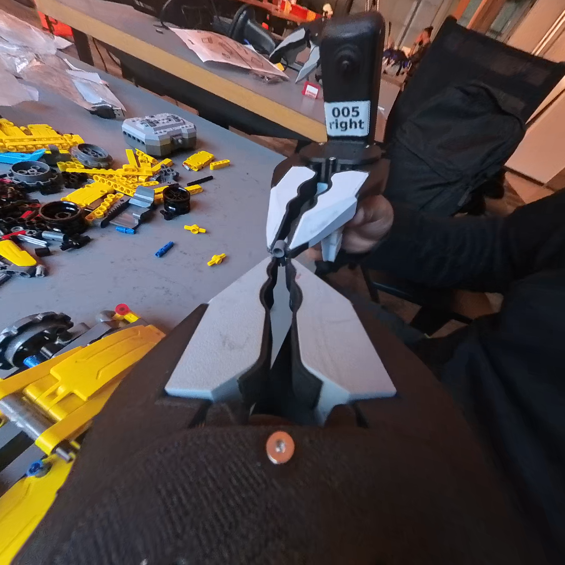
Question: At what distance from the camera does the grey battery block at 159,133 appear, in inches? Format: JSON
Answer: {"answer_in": 13.2}

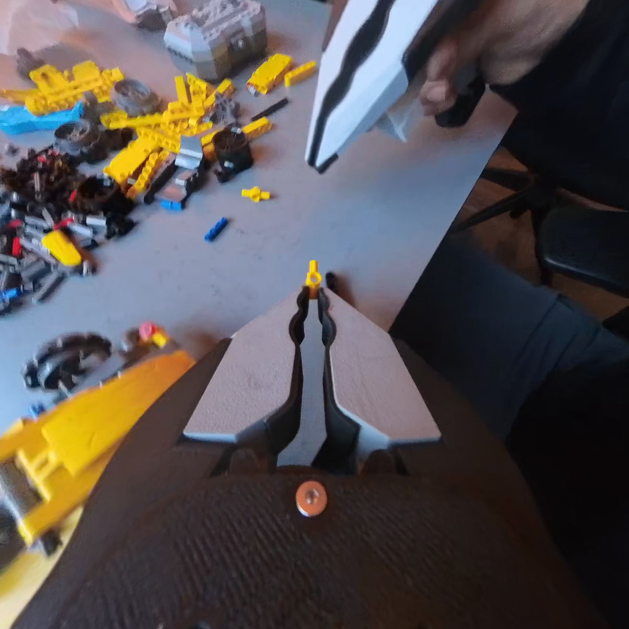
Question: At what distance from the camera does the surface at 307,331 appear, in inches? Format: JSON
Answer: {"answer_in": 7.0}

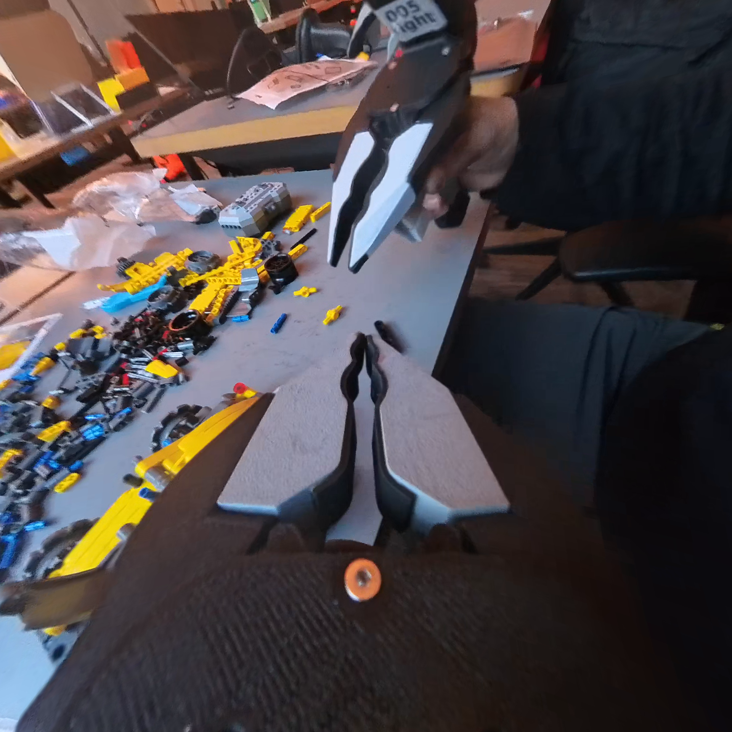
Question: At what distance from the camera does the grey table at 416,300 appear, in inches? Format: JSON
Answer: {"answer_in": 10.6}

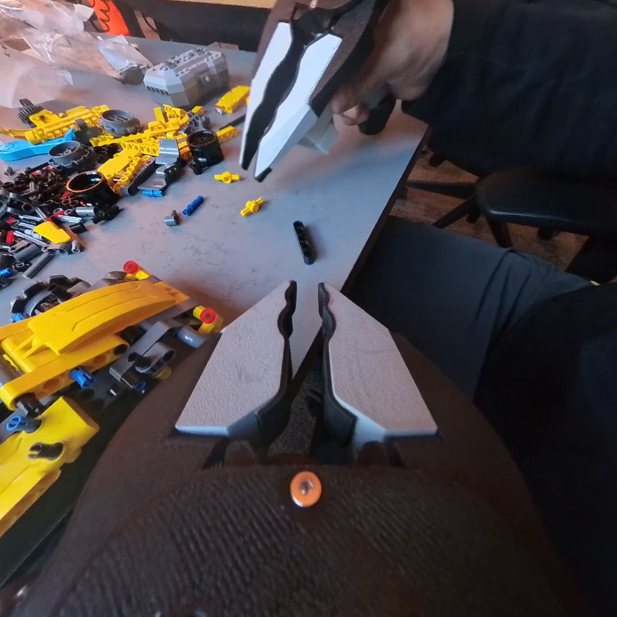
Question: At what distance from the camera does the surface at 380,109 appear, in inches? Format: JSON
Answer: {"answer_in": 9.7}

